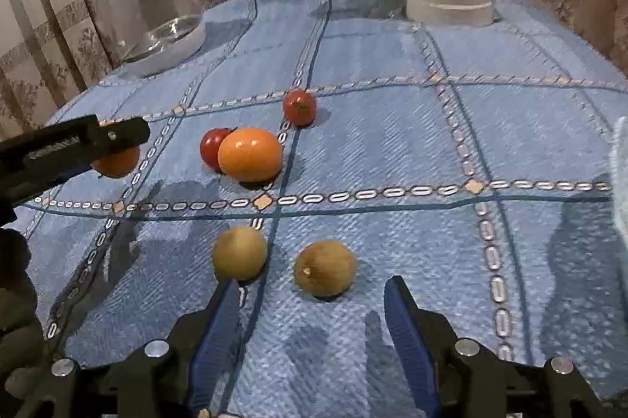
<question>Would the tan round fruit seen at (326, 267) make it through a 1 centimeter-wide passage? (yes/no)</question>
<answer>no</answer>
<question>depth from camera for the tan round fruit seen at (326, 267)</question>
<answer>141 millimeters</answer>
